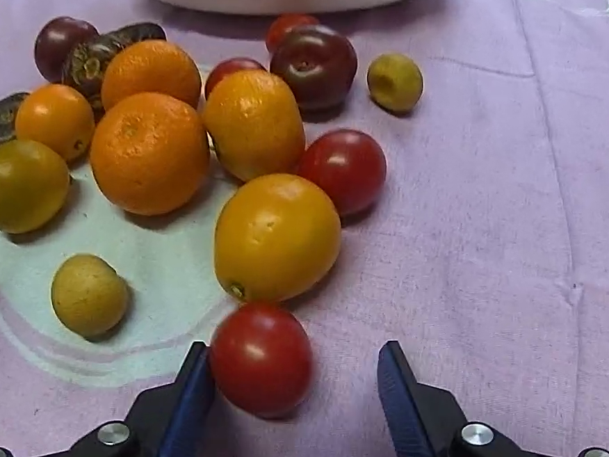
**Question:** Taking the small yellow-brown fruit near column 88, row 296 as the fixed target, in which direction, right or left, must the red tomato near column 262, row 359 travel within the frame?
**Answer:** Left

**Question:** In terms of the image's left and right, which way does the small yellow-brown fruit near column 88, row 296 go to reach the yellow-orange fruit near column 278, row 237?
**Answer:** Right

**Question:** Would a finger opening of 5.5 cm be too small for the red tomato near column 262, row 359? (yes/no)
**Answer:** No

